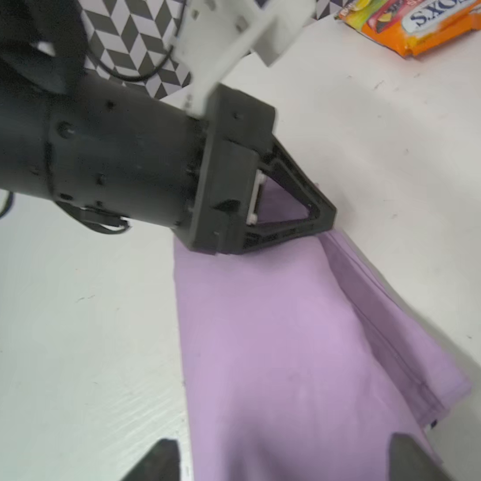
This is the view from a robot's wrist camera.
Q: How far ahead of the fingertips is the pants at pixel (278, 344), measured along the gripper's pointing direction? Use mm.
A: 59 millimetres.
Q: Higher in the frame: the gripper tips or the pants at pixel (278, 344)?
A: The pants at pixel (278, 344).
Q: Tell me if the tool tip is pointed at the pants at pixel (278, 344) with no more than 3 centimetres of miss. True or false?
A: True.
